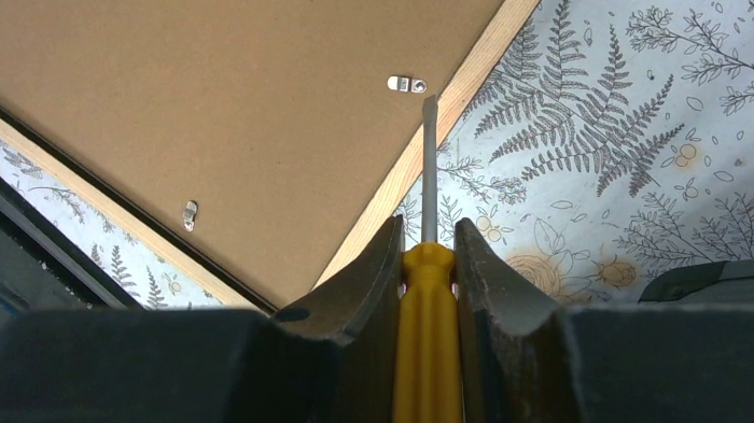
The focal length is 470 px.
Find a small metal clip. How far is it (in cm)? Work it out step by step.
Location: (406, 84)
Edge pixels: (388, 82), (425, 85)
Size in the image = sqrt((425 - 388)**2 + (85 - 82)**2) = 37 px
Physical size ~ 2.2 cm
Depth = focal length * physical size / size in the image = 470 * 2.2 / 37 = 27.9 cm
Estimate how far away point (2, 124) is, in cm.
33.5
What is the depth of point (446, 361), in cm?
9.9
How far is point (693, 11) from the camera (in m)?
0.245
